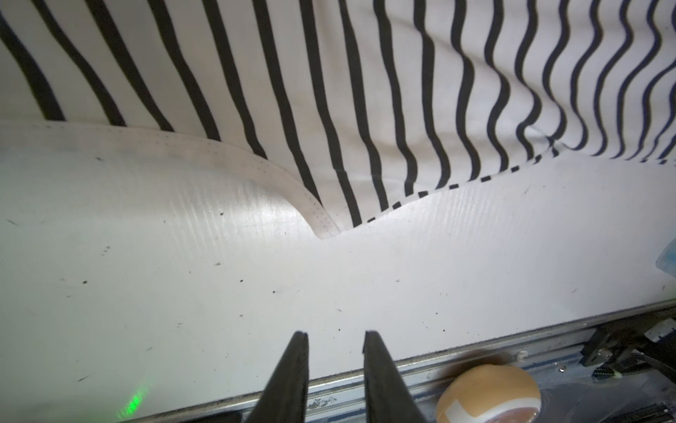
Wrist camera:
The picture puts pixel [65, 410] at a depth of 6.9 in.
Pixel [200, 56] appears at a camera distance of 3.8 in.
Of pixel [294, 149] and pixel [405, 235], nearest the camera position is pixel [294, 149].
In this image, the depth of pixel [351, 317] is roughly 7.5 in.
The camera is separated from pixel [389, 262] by 6.7 in.
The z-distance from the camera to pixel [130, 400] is 7.2 in.
